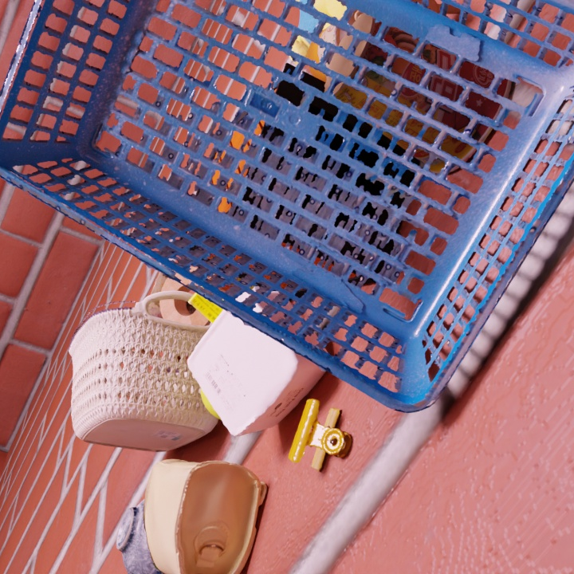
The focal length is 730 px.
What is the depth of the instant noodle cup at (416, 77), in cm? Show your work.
Opposite edges: (350, 19), (511, 94)
Actual span ≈ 13.7 cm
Span in pixels = √((511 − 350)² + (94 − 19)²) = 178 px
Distance = focal length × actual span ÷ span in pixels = 730 × 13.7 ÷ 178 = 56.2 cm
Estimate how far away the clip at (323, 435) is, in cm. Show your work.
Opposite edges: (336, 408), (315, 470)
Actual span ≈ 5.1 cm
Span in pixels = √((336 − 315)² + (470 − 408)²) = 65 px
Distance = focal length × actual span ÷ span in pixels = 730 × 5.1 ÷ 65 = 57.3 cm
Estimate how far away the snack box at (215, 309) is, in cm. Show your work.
Opposite edges: (192, 307), (259, 307)
Actual span ≈ 6.9 cm
Span in pixels = 259 − 192 = 67 px
Distance = focal length × actual span ÷ span in pixels = 730 × 6.9 ÷ 67 = 75.2 cm
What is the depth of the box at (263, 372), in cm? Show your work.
Opposite edges: (196, 345), (294, 407)
Actual span ≈ 10.7 cm
Span in pixels = √((294 − 196)² + (407 − 345)²) = 116 px
Distance = focal length × actual span ÷ span in pixels = 730 × 10.7 ÷ 116 = 67.3 cm
